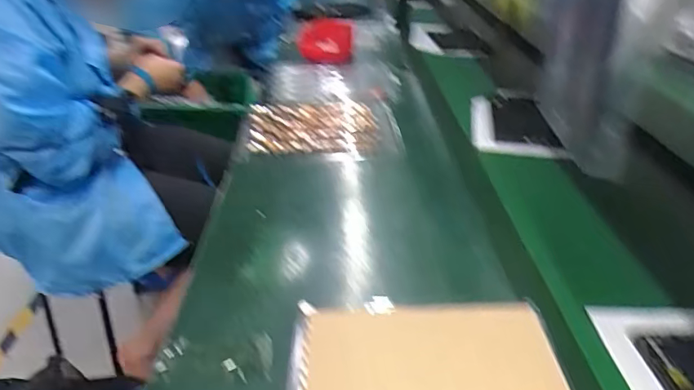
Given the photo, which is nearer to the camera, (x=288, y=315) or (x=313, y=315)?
(x=313, y=315)

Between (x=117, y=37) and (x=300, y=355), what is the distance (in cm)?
133.4

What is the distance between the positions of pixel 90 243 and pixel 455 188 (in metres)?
0.693

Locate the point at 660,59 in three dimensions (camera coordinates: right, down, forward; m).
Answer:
(0.786, -0.339, 1.246)

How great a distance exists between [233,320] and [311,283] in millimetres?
92

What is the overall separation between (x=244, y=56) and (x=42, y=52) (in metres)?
1.153

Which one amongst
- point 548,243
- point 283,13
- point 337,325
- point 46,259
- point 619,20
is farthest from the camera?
point 283,13

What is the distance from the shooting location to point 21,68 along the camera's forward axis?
0.762 meters

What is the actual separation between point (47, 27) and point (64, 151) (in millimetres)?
218

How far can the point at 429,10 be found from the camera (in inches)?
74.55

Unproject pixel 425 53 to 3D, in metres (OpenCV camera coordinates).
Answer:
(0.229, -0.411, 1.439)

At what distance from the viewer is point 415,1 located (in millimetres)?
1818

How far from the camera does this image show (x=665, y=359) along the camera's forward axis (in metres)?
0.465

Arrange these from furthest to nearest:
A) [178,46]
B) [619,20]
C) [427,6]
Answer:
[427,6]
[178,46]
[619,20]

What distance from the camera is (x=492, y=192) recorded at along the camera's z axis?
67.1cm

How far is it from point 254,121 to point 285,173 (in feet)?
0.665

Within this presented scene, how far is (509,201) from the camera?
656 millimetres

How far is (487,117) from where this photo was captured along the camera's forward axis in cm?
97.4

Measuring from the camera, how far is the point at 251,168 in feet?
2.637

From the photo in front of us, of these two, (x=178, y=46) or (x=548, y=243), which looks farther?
(x=178, y=46)

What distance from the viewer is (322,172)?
77.1 centimetres

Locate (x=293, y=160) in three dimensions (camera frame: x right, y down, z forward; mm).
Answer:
(-86, -56, 798)

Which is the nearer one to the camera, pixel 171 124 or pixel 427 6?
pixel 171 124
